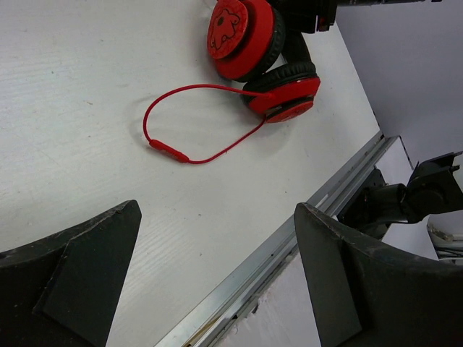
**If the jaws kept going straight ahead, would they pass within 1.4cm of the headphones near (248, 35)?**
No.

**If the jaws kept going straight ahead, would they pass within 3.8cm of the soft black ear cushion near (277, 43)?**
No.

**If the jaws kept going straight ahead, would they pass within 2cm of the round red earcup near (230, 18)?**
Yes.

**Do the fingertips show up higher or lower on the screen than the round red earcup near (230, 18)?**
Lower.

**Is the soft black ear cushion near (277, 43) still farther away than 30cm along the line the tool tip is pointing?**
No.

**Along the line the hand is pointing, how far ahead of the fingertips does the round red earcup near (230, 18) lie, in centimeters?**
~23.3cm.

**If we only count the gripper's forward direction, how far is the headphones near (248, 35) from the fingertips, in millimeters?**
~212mm.

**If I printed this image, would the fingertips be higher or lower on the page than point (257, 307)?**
Higher.

